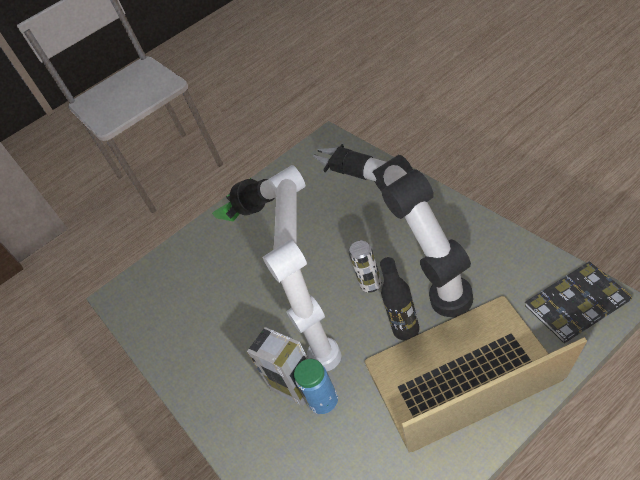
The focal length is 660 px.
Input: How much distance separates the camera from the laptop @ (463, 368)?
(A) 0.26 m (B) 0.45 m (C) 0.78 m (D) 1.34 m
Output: (D)
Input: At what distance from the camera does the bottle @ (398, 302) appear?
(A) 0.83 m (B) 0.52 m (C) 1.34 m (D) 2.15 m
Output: (C)
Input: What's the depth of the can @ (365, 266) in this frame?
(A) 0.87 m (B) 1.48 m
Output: (B)
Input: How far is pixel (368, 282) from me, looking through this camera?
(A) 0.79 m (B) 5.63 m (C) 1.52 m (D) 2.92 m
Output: (C)
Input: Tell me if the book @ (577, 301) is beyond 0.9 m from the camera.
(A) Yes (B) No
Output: (A)
